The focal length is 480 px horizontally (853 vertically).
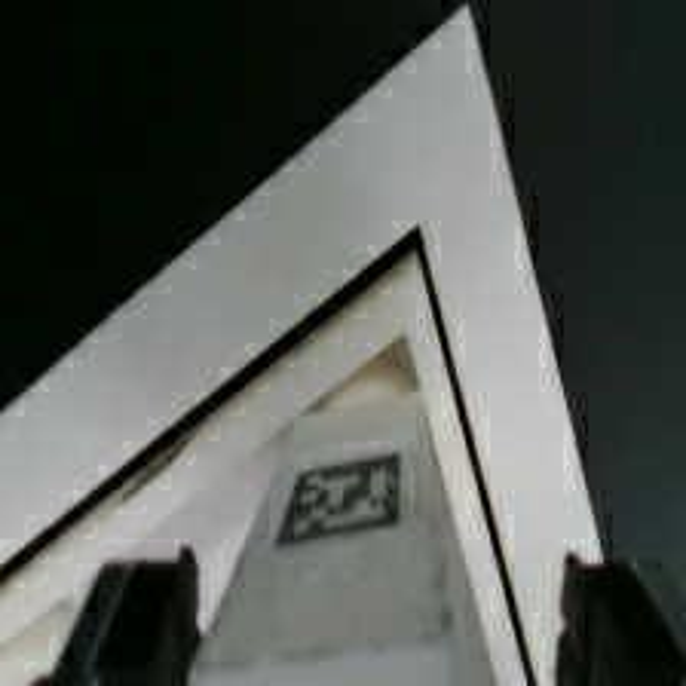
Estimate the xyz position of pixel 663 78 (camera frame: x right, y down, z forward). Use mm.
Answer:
(81, -38, 125)

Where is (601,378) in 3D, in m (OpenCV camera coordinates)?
(0.070, 0.006, 0.133)

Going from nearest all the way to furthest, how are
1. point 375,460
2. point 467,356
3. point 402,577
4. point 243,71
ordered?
1. point 402,577
2. point 375,460
3. point 467,356
4. point 243,71

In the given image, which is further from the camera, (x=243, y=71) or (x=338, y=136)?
(x=243, y=71)

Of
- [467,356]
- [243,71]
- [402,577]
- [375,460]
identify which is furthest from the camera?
[243,71]

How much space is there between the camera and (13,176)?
145mm

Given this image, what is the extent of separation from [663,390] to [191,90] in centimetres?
13.8

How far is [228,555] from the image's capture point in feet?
0.484

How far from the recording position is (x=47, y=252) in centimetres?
14.6

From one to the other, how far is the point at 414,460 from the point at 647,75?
0.301 ft

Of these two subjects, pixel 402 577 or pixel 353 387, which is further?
pixel 353 387

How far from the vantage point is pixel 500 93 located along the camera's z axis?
0.129 metres

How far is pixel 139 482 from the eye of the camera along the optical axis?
0.400ft

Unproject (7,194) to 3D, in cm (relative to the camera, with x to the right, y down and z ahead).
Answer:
(-10.2, -2.4, 14.5)

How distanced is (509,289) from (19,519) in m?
0.127

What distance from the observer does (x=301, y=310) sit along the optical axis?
0.369 feet

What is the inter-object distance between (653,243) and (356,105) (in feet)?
0.273

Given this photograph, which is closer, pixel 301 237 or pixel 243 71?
pixel 301 237

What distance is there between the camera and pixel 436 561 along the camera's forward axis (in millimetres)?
63

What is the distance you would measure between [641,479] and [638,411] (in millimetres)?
11

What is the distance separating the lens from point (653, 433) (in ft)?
0.437

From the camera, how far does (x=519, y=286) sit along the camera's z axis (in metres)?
0.107

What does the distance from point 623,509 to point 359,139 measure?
0.312ft
